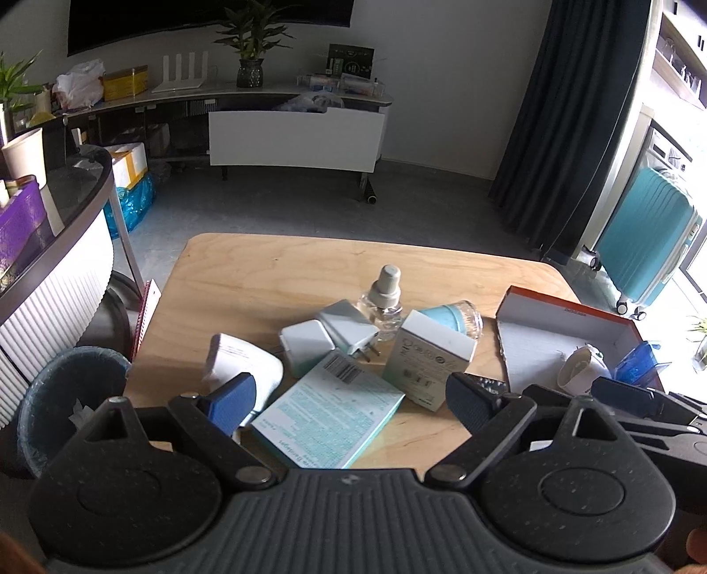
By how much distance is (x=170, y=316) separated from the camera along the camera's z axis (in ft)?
0.993

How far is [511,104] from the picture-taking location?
1268mm

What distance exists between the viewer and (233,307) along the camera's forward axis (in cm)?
32.5

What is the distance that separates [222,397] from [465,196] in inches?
66.06

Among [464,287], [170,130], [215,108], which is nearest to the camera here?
[464,287]

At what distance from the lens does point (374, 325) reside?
0.997 feet

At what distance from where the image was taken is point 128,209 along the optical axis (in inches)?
36.66

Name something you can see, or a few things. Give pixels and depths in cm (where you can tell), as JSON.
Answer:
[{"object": "clear spray bottle", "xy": [385, 296]}, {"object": "wooden table", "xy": [274, 274], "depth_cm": 37.1}, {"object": "teal suitcase", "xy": [641, 239]}, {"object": "curved counter", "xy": [53, 283]}, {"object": "white box", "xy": [431, 353], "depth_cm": 23.4}, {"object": "flat teal box", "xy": [332, 415], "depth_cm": 22.6}]

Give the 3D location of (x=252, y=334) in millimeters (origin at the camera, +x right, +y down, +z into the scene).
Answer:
(-95, 29, 305)

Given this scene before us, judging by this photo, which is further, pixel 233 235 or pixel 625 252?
pixel 625 252

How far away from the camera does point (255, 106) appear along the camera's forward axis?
985 millimetres

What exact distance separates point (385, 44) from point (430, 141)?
1.769 feet

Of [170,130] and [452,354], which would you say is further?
[170,130]

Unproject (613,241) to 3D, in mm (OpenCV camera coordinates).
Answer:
(1233, -296, 1187)

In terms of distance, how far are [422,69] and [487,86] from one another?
32.8cm

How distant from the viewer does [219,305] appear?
1.064 feet

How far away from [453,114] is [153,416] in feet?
5.449

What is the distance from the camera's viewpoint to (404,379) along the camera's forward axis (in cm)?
26.5
